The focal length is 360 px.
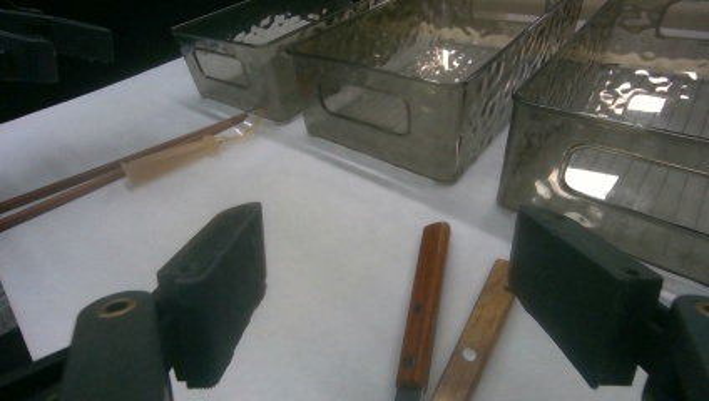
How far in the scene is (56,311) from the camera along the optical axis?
21.5 centimetres

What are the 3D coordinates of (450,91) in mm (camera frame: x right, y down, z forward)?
(57, -64, 213)

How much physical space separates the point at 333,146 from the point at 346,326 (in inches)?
6.69

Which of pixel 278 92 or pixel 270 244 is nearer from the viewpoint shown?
pixel 270 244

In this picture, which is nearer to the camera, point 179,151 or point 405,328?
point 405,328

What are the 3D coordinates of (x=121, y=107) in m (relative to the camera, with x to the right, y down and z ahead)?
(-0.273, -0.109, 0.424)

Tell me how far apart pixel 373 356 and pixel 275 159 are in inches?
7.54

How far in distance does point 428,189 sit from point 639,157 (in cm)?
12.3

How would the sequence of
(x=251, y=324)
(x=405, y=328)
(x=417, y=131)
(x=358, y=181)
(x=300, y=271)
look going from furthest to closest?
(x=358, y=181) → (x=417, y=131) → (x=300, y=271) → (x=251, y=324) → (x=405, y=328)

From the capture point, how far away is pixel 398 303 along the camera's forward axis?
0.641 ft

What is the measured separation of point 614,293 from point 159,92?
1.643ft

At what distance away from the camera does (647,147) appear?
0.16 m

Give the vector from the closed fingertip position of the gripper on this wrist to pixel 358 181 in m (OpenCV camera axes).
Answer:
(-0.005, -0.021, 0.164)

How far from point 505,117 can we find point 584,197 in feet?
0.39

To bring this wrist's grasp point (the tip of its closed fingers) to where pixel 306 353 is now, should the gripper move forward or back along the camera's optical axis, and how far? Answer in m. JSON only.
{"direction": "forward", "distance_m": 0.068}

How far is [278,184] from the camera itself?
0.28 meters

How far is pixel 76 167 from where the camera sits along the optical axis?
0.33 meters

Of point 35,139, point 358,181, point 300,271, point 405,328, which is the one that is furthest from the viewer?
point 35,139

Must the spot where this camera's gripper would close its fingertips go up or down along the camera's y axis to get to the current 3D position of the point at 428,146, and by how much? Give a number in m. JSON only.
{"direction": "up", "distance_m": 0.044}

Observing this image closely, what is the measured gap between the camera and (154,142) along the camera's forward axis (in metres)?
0.35

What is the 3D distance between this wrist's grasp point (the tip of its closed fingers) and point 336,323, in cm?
9.9

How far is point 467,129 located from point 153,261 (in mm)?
225

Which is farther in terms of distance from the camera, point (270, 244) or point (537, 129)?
point (270, 244)

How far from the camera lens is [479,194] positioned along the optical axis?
25.0 centimetres

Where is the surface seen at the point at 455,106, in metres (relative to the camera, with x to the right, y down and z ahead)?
(0.061, -0.057, 0.218)

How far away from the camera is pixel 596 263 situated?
68mm

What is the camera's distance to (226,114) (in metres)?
0.38
